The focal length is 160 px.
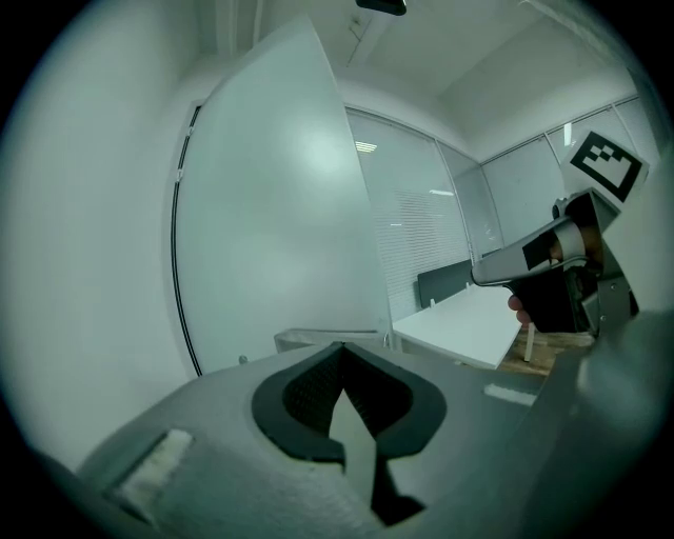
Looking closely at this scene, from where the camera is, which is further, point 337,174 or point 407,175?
point 407,175

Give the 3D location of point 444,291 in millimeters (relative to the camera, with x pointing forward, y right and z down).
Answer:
(998, 750, 173)

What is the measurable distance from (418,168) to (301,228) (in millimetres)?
1102

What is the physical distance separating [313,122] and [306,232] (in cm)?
75.4

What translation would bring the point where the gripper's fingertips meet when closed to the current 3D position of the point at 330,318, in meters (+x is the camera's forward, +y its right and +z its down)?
(0.638, -0.050, 0.198)

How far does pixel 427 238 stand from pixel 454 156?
4.414ft

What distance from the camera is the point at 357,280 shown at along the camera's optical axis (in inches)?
32.16

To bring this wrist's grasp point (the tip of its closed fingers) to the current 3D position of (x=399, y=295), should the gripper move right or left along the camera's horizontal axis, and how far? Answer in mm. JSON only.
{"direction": "right", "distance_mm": 359}

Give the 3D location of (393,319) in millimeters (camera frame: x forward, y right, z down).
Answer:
(885, 321, 312)

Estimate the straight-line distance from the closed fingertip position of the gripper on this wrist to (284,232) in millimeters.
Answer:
679

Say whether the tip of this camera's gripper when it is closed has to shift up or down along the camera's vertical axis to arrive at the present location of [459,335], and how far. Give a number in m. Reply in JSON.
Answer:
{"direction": "down", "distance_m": 0.243}

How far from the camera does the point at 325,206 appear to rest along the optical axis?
786mm

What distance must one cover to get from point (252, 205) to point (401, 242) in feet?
2.831

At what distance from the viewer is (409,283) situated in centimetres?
95.4

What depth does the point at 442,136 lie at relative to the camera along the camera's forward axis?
4.483ft

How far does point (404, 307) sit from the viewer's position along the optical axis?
92.3 centimetres

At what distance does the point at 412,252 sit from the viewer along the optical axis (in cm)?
98.7

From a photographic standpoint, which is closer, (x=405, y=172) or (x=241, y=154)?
(x=241, y=154)

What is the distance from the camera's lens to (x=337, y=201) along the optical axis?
2.662ft

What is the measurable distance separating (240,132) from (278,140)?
0.226 m

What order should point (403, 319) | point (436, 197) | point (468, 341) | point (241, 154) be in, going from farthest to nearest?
point (436, 197)
point (403, 319)
point (241, 154)
point (468, 341)

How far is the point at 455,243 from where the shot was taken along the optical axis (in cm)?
117.2

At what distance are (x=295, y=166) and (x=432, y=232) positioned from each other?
1.023 m

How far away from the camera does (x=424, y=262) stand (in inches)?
40.24

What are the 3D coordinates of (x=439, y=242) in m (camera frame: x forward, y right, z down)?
(1.098, 0.775, -0.186)

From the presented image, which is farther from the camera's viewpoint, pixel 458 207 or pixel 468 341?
pixel 458 207

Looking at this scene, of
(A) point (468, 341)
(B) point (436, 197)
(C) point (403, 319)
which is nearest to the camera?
(A) point (468, 341)
